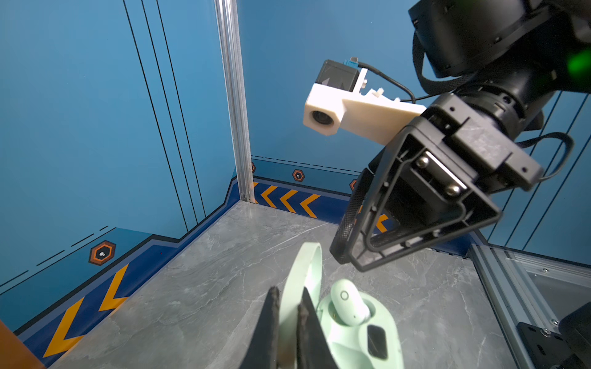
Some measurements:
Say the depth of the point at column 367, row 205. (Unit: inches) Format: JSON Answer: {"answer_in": 4.9}
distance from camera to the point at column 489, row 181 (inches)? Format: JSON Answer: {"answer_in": 4.8}
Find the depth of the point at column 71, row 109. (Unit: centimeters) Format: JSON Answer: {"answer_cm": 34.2}
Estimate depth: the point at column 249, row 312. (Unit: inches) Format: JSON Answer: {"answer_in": 16.5}
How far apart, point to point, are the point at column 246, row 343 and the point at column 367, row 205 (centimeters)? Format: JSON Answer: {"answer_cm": 38.0}
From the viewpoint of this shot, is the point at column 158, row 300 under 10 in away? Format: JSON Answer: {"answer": false}
